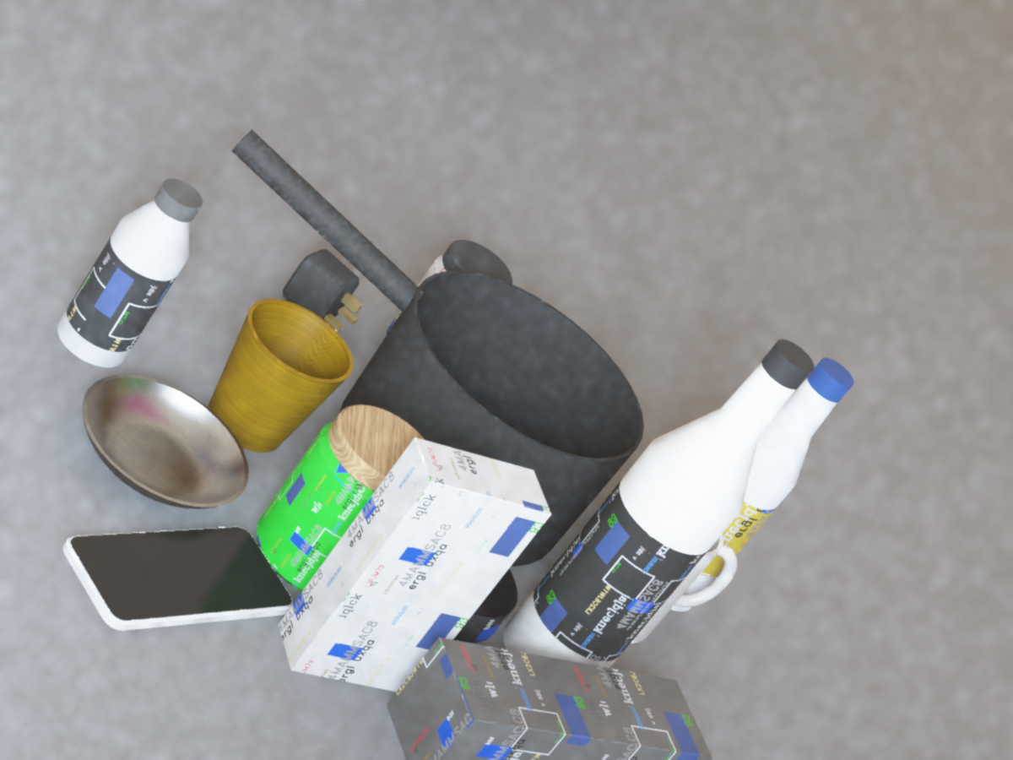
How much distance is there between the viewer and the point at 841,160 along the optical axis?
9.106 ft

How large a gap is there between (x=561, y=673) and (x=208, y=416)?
1.001 feet

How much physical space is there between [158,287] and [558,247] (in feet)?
2.112

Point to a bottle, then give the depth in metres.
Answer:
(131, 277), 1.600 metres

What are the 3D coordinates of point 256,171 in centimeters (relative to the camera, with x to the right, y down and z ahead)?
(-18.0, -15.0, 170.3)

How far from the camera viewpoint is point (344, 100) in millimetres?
2166

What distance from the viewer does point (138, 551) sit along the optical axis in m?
1.500

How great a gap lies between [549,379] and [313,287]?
0.197 m

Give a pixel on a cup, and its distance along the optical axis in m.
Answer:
(270, 386), 1.625 m

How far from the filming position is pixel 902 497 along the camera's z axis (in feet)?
7.190

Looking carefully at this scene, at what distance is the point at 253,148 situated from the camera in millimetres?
1695

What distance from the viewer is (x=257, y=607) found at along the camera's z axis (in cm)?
152.4

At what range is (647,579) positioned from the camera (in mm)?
1593

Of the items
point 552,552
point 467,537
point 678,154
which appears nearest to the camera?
point 467,537

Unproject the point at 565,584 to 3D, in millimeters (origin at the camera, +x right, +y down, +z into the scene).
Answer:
(40, 141, 1621)

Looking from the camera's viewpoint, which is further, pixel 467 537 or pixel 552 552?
pixel 552 552

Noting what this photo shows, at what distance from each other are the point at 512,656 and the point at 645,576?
117 mm

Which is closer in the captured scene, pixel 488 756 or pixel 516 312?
pixel 488 756

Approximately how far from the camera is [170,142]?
1930mm
